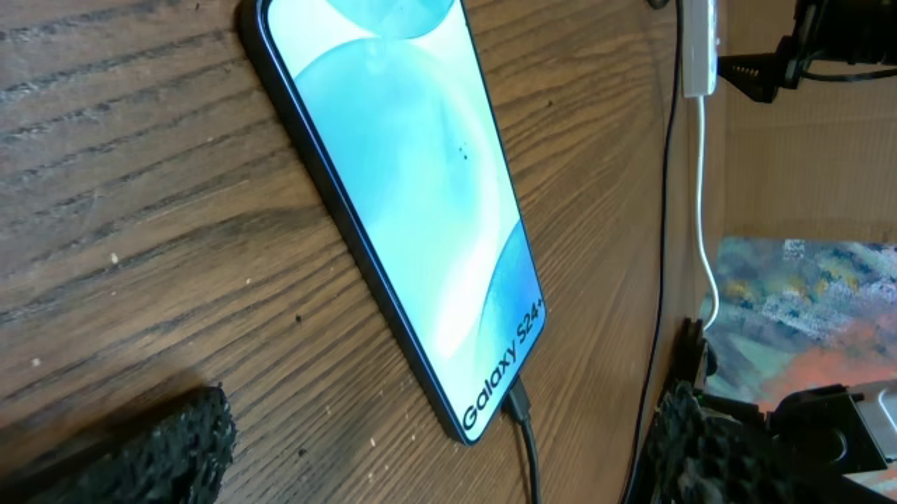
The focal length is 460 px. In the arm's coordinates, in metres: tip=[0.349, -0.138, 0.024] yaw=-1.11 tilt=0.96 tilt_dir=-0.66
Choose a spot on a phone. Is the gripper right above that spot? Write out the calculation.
Phone: at (366, 63)
Going straight down, the gripper lands at: (324, 372)
Gap right in the picture ≈ 0.007 m
Gap up in the picture ≈ 0.079 m
Picture right, in the arm's axes = (cos(yaw), sin(yaw)) = (cos(-1.11), sin(-1.11)) = (0.445, -0.896)
Picture up, in the arm's axes = (-sin(yaw), cos(yaw)) = (0.896, 0.445)
Move = gap right × picture right + gap up × picture up = 0.007 × (0.445, -0.896) + 0.079 × (0.896, 0.445) = (0.074, 0.029) m
Goal = tip + move = (0.349, -0.138) + (0.074, 0.029) = (0.423, -0.109) m
Distance to move = √(0.074² + 0.029²) = 0.079 m
Lined up (within 0.02 m)? 0.079 ≥ 0.02, so no
